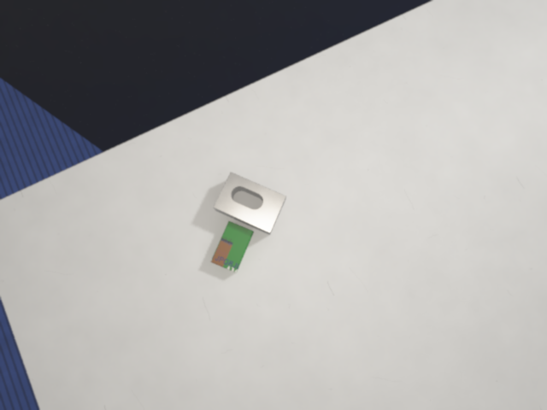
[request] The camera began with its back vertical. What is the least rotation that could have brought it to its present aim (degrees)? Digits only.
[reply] 78
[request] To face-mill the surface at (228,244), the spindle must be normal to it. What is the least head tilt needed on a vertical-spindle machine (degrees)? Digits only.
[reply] 0
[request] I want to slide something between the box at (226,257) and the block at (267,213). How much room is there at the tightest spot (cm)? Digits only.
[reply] 0.5
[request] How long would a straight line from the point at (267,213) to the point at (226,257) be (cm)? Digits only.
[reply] 7.0
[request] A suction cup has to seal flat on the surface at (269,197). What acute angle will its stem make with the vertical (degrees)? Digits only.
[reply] 0
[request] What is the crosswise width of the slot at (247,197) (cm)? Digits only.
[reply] 2.1
